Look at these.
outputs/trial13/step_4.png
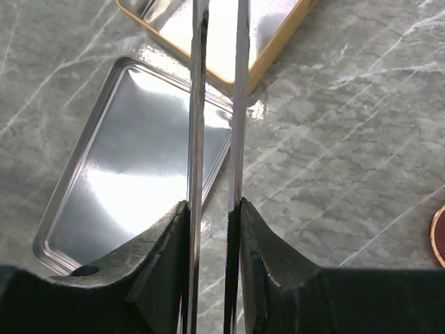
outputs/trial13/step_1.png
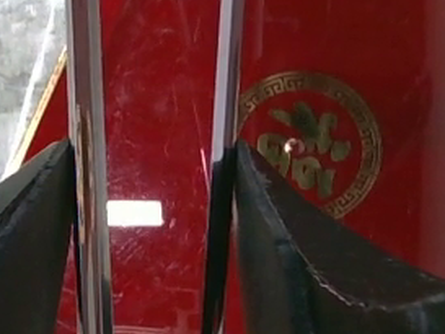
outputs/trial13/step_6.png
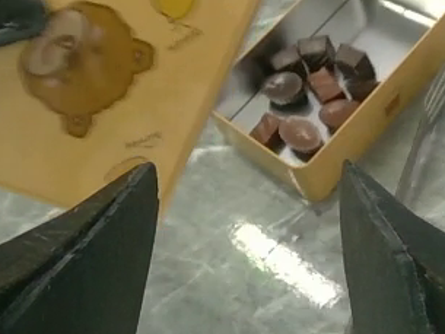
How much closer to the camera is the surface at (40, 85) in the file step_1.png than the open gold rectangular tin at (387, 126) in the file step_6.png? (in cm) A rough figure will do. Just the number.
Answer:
20
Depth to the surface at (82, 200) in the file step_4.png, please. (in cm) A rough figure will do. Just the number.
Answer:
30
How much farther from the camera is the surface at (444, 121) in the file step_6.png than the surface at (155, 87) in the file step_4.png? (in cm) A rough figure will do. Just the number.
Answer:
13
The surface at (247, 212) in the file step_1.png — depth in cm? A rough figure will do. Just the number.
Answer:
12
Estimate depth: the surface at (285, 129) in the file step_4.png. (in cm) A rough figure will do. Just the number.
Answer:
27
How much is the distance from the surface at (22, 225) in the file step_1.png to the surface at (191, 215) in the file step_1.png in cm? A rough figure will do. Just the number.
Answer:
14
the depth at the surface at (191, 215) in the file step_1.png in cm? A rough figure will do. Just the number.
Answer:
24
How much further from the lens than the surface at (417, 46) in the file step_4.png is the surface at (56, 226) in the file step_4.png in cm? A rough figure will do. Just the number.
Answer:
5
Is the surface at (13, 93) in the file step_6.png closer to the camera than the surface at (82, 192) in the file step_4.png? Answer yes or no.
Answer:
Yes
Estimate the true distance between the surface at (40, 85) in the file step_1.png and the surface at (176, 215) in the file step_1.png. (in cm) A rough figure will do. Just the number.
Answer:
7
